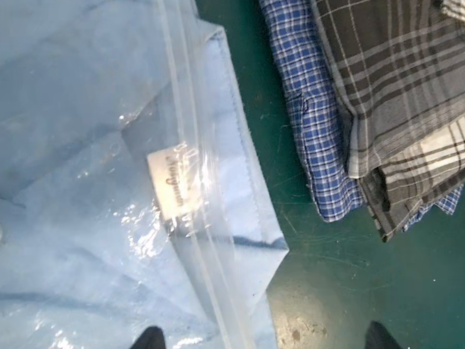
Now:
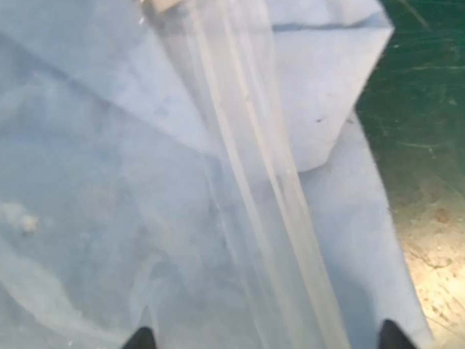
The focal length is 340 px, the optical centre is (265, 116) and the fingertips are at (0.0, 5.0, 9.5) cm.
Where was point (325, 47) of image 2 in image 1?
[259, 256]
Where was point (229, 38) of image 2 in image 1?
[210, 243]
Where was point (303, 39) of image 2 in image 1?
[248, 249]
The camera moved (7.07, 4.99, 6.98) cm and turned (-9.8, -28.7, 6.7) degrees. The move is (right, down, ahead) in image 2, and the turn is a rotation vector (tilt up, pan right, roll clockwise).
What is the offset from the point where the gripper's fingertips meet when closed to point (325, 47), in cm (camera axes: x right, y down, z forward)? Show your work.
In image 1: (259, 256)
Lens distortion: small, but non-square pixels can throw off triangulation
Depth: about 9.3 cm
Right of the camera = (x - centre x) * depth / focal length = (325 - 265) * 9.3 / 340 = 1.6 cm
Down from the camera = (y - centre y) * depth / focal length = (47 - 116) * 9.3 / 340 = -1.9 cm
From the fingertips = (right, down, depth) - fingertips = (1.6, -1.9, 9.3) - (0.0, 5.0, 9.5) = (1.6, -6.9, -0.2) cm
If I closed now, would that point be between the fingertips? no
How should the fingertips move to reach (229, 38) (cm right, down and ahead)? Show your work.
In image 1: (210, 243)
Lens distortion: small
Without the rotation = (210, 243) rotated by (9.8, 28.7, -6.7) degrees = (396, 180)
Shift in x = 396 - 229 = 167 px
Pixels from centre = 396 - 265 = 131 px
Depth = (focal length * move right - pixels from centre * move ahead) / shift = (340 * 7.07 - 131 * 6.98) / 167 = (2403.8 - 914.38) / 167 = 1489.42 / 167 = 8.9 cm
Right of the camera: about -1.0 cm
Down from the camera: about -1.9 cm
From the fingertips = (right, down, depth) - fingertips = (-1.0, -1.9, 8.9) - (0.0, 5.0, 9.5) = (-1.0, -6.9, -0.6) cm
If I closed now, would that point be between the fingertips? no
